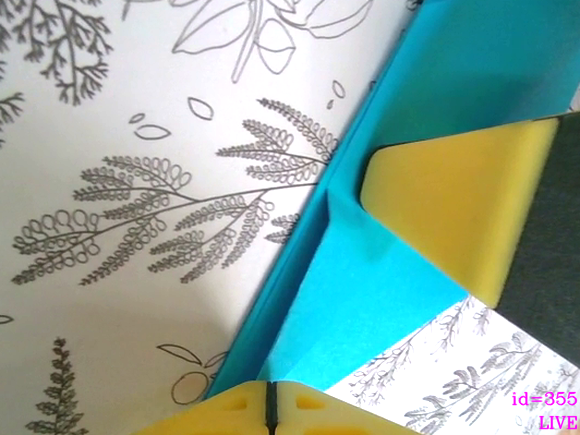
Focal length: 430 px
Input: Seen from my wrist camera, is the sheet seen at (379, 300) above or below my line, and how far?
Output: 5 mm up
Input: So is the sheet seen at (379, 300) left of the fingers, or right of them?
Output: right
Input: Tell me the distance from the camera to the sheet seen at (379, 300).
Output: 120 mm
